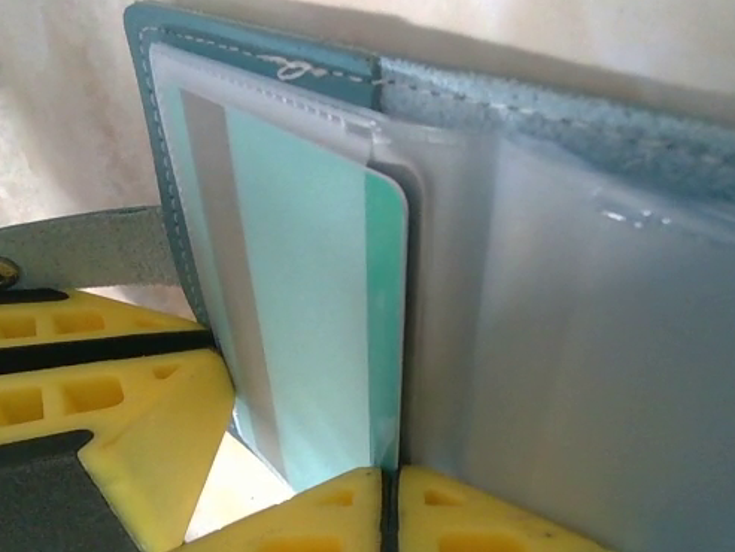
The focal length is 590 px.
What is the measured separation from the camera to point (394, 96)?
0.07m

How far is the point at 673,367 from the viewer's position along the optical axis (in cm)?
5.5

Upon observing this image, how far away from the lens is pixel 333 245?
0.264 ft

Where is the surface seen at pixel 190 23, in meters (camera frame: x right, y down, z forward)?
(-0.026, -0.038, 0.088)

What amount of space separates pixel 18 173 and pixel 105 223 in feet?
0.33

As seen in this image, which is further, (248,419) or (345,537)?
(248,419)

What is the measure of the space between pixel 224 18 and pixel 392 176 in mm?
43

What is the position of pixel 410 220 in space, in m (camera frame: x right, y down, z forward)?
(0.005, -0.007, 0.070)

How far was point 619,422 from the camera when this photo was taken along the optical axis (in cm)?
6.1

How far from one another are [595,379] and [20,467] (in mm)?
83

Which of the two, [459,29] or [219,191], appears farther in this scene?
[219,191]

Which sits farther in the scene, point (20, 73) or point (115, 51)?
point (20, 73)

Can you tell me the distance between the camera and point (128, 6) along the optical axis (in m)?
0.10

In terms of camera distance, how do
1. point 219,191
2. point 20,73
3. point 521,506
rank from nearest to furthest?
point 521,506
point 219,191
point 20,73

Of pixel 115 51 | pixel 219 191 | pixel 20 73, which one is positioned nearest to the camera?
pixel 219 191

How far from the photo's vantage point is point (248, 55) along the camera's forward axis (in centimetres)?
8.1

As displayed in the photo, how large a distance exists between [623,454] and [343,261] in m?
0.04

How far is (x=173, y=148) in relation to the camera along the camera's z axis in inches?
4.03

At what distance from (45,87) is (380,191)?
12.6 cm

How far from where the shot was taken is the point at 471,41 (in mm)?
62

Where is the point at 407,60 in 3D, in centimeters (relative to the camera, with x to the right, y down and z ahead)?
(0.5, -2.5, 6.8)

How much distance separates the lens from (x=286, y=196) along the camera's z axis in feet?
0.28

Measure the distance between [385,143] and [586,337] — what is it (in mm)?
31
